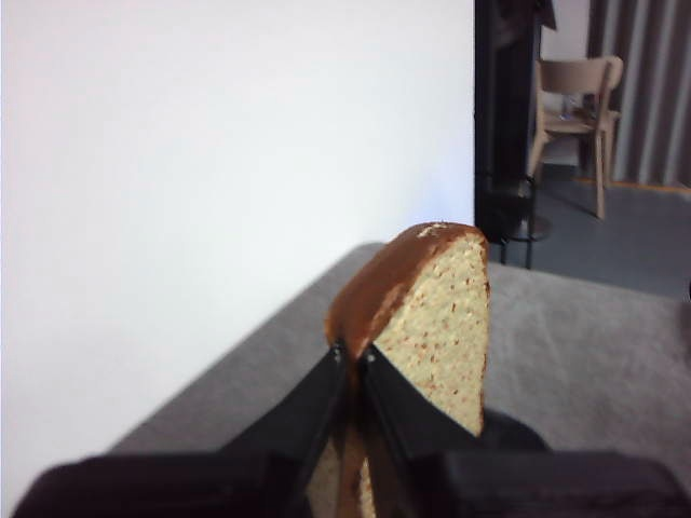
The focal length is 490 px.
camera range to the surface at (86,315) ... 55.4 centimeters
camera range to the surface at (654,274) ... 220.6 centimeters
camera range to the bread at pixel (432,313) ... 15.6 centimeters
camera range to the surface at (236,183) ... 70.6 centimeters
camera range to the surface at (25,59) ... 45.5 centimeters
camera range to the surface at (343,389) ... 10.9 centimeters
